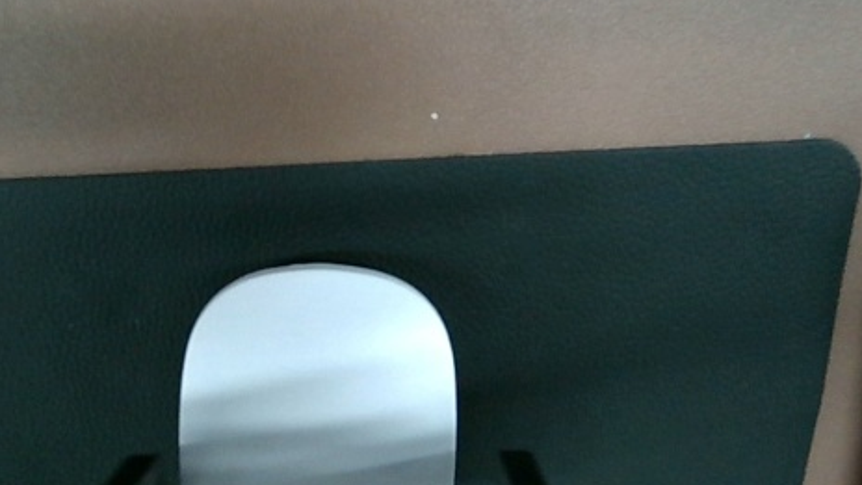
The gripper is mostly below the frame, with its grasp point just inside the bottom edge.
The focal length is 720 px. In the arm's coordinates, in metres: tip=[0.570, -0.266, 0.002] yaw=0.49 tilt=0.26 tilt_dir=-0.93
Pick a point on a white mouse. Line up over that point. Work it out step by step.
White mouse: at (316, 441)
Going straight down, the gripper lands at: (332, 479)
Offset right in the image ≈ -0.003 m
Offset up in the image ≈ 0.018 m
Image right, in the arm's axes = (cos(yaw), sin(yaw)) = (cos(0.49), sin(0.49)) = (0.882, 0.471)
Image up, in the arm's axes = (-sin(yaw), cos(yaw)) = (-0.471, 0.882)
Move = offset right · image right + offset up · image up = -0.003 · (0.882, 0.471) + 0.018 · (-0.471, 0.882) = (-0.011, 0.014) m
Goal = tip + move = (0.570, -0.266) + (-0.011, 0.014) = (0.559, -0.252) m
Distance to move = √((-0.011)² + 0.014²) = 0.018 m
Lined up to begin with (within 0.02 m)? 0.018 < 0.02, so yes
